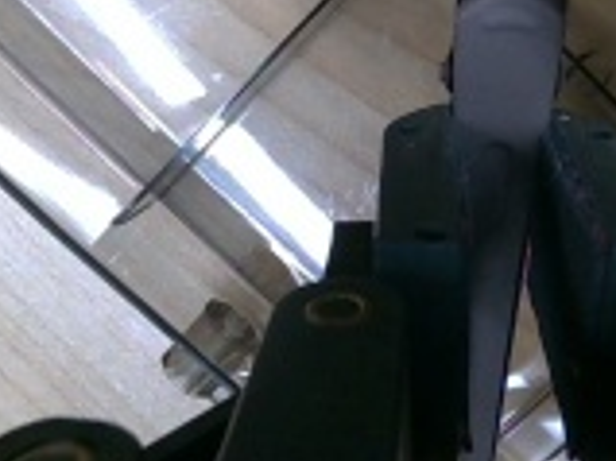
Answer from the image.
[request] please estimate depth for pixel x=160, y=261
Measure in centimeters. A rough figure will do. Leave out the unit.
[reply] 15
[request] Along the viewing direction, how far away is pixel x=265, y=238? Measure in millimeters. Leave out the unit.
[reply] 146
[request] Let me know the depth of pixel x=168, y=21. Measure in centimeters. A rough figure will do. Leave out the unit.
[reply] 14
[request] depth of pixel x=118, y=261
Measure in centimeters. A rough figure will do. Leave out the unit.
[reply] 15
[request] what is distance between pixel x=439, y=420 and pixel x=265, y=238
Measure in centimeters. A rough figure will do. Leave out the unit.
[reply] 7
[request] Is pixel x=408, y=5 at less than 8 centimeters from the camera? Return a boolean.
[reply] False
